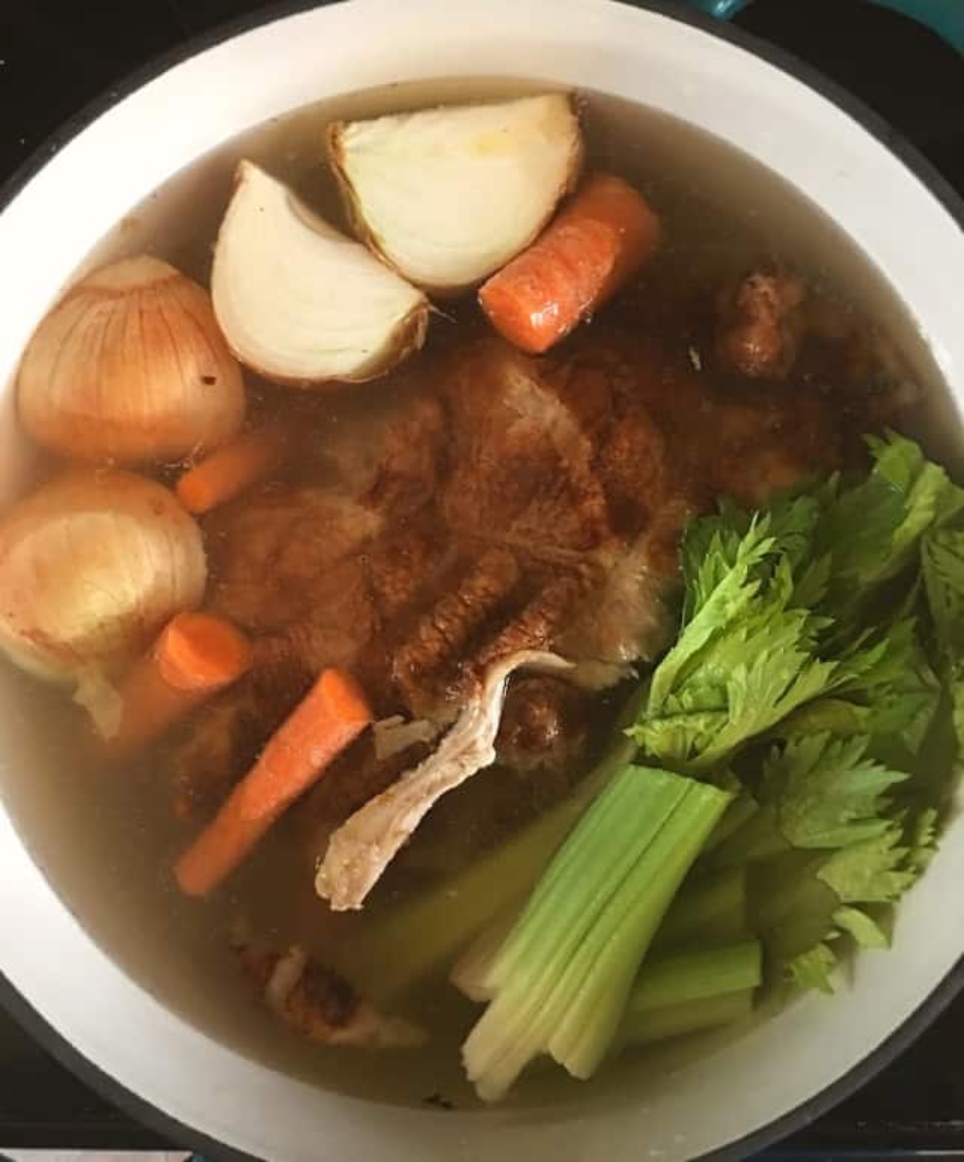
Between the browned meat at (487, 530) and the carrot stick at (277, 778), the bigger item is the browned meat.
A grasp on the halved onion at (457, 184) requires a jaw opening of about 0.071 m.
Based on the photo, the length of the green celery bunch at (589, 929) is estimated at 0.104 m.
End to end, the piece of chicken at (420, 789) spans about 0.092 m.
